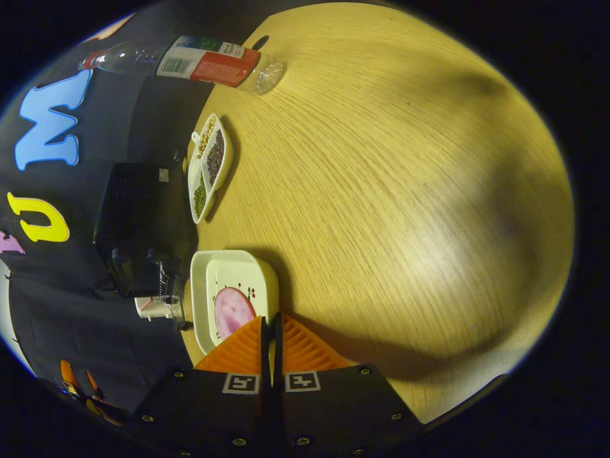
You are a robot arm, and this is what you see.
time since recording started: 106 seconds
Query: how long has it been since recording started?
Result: 106 seconds
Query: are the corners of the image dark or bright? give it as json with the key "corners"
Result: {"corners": "dark"}
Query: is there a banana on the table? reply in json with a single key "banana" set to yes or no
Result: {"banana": "no"}
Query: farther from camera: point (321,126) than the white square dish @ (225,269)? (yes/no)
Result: No
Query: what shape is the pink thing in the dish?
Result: it's roughly oval.
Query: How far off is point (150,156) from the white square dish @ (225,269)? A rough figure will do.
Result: 43 cm
